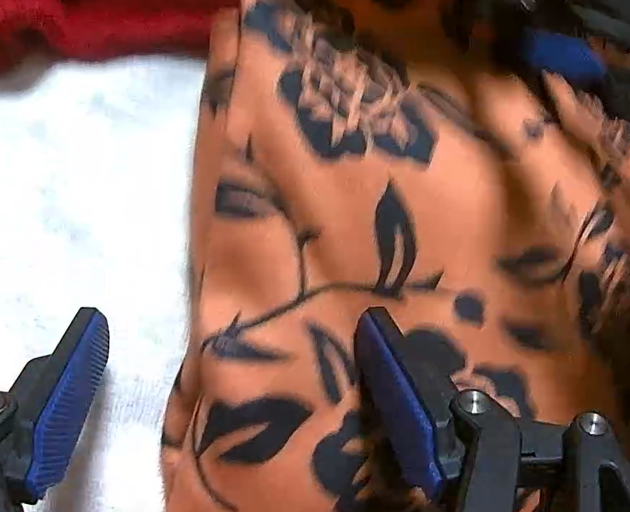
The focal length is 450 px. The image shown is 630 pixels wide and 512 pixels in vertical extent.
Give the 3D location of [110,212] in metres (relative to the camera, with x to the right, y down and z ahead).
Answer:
(-0.069, -0.014, 0.140)

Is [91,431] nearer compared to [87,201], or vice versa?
[91,431]

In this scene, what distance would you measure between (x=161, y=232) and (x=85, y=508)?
3.74 inches

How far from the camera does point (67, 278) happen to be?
127 mm

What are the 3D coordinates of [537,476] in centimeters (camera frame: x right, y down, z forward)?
(4.6, 4.5, 7.3)

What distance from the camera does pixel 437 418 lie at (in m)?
0.078

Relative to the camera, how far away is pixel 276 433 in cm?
9.8

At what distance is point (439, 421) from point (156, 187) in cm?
12.0

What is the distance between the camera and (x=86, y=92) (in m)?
0.152

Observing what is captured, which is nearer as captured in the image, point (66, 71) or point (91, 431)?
point (91, 431)

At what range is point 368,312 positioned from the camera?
0.111 m

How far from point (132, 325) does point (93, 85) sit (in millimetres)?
99

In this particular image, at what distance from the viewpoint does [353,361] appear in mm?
112

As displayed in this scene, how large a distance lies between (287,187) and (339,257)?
0.079 ft

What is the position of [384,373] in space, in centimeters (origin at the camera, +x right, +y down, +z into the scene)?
(1.6, 2.6, 9.7)

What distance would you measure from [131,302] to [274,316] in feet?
0.173

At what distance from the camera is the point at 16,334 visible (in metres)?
0.115

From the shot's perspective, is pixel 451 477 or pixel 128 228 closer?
pixel 451 477

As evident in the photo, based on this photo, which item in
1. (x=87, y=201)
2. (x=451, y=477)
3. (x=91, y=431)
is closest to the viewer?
(x=451, y=477)

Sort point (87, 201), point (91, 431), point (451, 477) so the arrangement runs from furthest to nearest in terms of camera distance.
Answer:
point (87, 201) → point (91, 431) → point (451, 477)

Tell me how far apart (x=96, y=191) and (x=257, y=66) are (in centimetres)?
7.0

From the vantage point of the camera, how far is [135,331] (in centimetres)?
13.0

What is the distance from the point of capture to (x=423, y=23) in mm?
158
